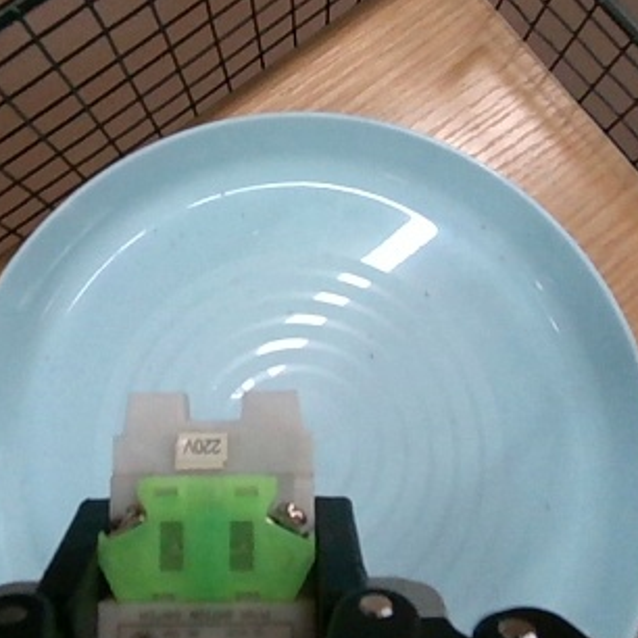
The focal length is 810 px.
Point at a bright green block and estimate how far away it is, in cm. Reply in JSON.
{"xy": [207, 543], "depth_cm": 13.4}
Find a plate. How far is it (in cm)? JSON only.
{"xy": [336, 259], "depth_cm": 23.6}
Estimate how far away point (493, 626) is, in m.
0.110
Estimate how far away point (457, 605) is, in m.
0.215
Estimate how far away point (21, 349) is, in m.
0.223
